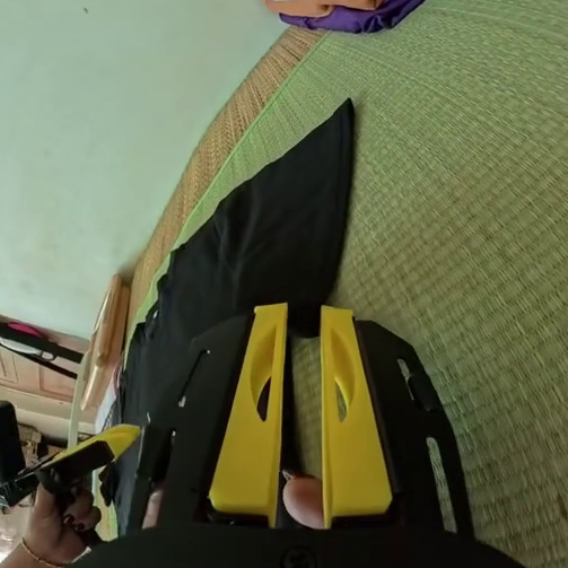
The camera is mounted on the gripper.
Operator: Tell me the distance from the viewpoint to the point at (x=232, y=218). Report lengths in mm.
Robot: 369 mm
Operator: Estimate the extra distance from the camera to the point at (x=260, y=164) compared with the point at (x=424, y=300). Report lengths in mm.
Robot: 247 mm
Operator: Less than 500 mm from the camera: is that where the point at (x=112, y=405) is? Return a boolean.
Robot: false
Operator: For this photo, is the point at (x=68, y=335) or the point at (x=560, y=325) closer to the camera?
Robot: the point at (x=560, y=325)
